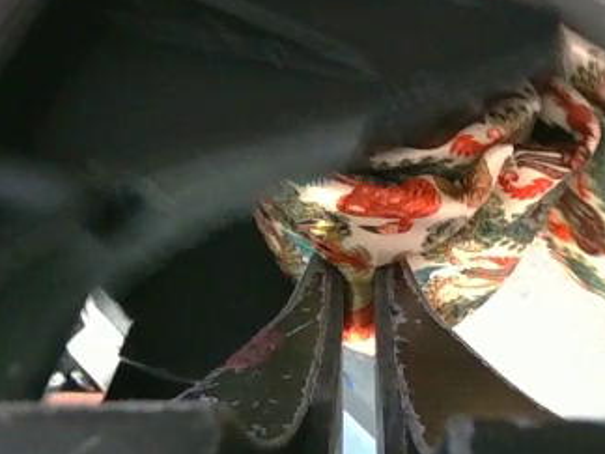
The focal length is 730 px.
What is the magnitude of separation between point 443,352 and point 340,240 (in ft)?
0.13

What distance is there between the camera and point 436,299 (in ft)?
0.49

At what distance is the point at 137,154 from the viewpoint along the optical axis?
10.5cm

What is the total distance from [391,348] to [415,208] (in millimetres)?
35

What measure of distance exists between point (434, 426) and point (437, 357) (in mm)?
24

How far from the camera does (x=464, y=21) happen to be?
4.68 inches

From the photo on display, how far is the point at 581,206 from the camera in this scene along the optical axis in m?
0.14

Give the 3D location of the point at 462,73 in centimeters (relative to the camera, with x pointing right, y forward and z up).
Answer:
(2.5, 11.3, 2.4)

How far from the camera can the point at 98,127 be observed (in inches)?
4.30

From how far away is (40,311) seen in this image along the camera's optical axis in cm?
10.0

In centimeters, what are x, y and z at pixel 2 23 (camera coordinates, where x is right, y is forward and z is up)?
(-4.0, 10.2, 2.8)

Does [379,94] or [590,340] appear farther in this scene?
[590,340]

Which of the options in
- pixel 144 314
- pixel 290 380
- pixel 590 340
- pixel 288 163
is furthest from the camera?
pixel 590 340

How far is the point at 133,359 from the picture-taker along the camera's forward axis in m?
0.16

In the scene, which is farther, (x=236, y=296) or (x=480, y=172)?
(x=236, y=296)

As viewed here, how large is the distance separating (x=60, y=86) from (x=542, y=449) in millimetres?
98

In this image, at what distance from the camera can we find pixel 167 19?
0.12 metres

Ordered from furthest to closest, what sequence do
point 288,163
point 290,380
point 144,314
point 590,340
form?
point 590,340 > point 144,314 > point 288,163 > point 290,380

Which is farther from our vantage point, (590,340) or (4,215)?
(590,340)

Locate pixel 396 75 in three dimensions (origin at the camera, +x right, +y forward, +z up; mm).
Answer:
(15, 112, 24)

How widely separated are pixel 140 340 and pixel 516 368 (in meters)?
0.13

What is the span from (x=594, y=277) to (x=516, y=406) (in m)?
0.09

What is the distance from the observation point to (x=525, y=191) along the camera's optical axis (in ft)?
0.43
